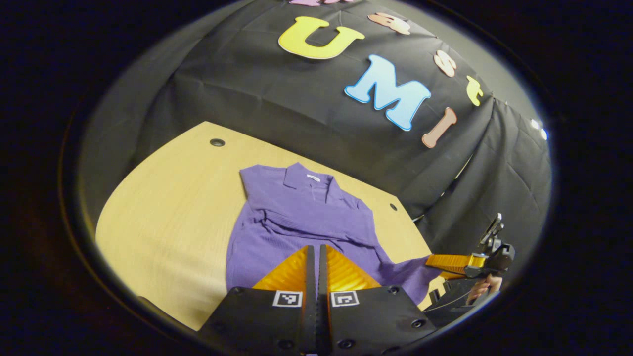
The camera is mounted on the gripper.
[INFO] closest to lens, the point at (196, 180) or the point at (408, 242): The point at (196, 180)
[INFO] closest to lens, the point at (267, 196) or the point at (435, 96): The point at (267, 196)
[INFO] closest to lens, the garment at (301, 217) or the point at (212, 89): The garment at (301, 217)
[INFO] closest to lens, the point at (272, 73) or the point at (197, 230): The point at (197, 230)
